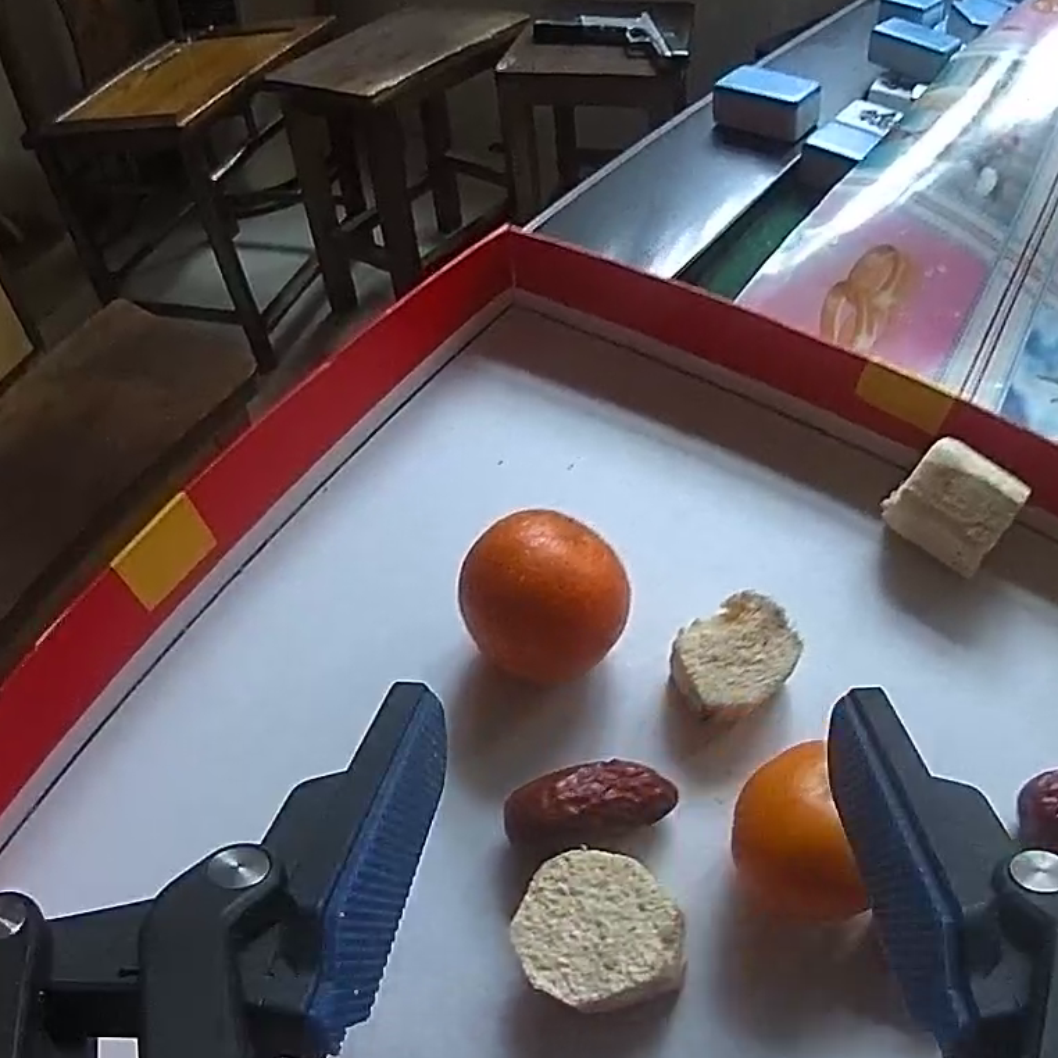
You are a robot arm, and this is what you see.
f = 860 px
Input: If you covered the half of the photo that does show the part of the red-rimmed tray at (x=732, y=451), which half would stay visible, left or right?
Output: left
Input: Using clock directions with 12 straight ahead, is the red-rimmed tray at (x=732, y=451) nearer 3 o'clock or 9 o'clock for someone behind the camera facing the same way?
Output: 3 o'clock
